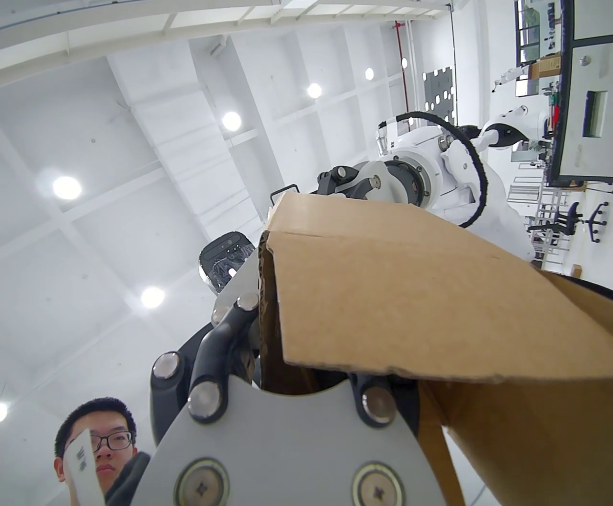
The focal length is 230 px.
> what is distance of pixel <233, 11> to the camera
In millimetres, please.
3214 millimetres
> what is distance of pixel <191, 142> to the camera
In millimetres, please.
3396 millimetres
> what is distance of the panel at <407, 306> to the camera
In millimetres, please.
69 millimetres
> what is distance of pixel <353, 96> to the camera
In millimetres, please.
4712 millimetres
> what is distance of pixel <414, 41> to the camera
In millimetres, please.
5317 millimetres
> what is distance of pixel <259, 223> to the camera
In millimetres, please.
4331 millimetres
